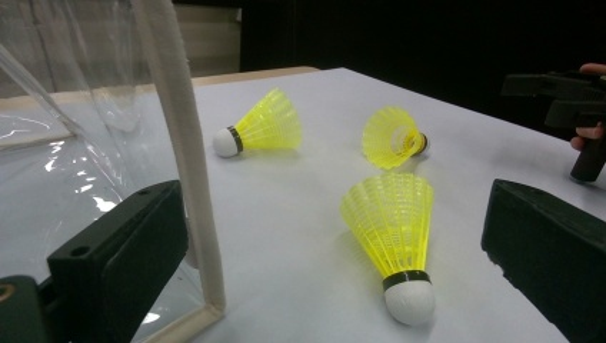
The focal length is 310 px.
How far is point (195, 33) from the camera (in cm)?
149.3
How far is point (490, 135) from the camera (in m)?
0.46
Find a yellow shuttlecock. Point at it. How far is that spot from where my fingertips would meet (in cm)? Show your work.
Where the fingertips would meet: pixel (329, 191), depth ≈ 11.4 cm
Yellow shuttlecock: pixel (386, 203), depth ≈ 19.3 cm
Ahead = object depth - fingertip depth = 19.3 - 11.4 = 7.9 cm
Right of the fingertips ≈ 4.2 cm
Down from the fingertips ≈ 1.3 cm
Total distance = √(ahead² + right² + down²) = √(7.9² + 4.2² + 1.3²) = 9.0 cm
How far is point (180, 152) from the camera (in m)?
0.12
